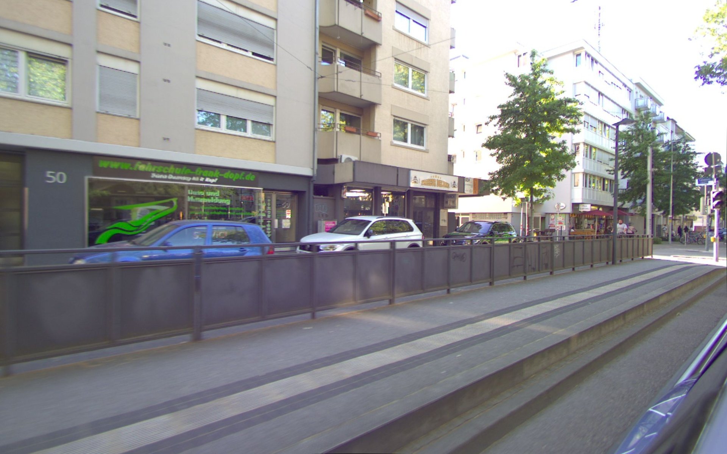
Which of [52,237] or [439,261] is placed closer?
[439,261]

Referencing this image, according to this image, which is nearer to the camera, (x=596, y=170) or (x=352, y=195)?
(x=352, y=195)

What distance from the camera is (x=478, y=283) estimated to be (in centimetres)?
754

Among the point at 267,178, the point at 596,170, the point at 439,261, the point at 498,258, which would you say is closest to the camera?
the point at 439,261

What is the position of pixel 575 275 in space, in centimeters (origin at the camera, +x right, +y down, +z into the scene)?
(501, 117, 867)

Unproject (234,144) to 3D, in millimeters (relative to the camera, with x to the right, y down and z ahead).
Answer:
(-4368, -2645, 13251)

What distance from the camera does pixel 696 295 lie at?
745cm

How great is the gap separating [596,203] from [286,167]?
36456 mm

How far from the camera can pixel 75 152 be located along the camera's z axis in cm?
1042

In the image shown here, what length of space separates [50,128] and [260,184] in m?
6.12

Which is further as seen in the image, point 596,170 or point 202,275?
point 596,170

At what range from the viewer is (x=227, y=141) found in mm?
13088

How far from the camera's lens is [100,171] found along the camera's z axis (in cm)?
1075

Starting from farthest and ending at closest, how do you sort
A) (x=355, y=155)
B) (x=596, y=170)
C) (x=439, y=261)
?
(x=596, y=170) → (x=355, y=155) → (x=439, y=261)

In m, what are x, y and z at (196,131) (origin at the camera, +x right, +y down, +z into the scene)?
(-5.34, -2.88, 12.39)

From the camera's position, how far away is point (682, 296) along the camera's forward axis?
23.4 feet

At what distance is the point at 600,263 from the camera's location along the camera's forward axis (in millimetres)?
11612

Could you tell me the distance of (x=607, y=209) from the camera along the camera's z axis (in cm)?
3441

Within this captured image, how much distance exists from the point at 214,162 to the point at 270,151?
221 centimetres

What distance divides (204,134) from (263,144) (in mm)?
2131

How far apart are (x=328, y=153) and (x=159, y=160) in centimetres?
642

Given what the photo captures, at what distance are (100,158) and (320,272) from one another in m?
9.40

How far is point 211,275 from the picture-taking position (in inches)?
155
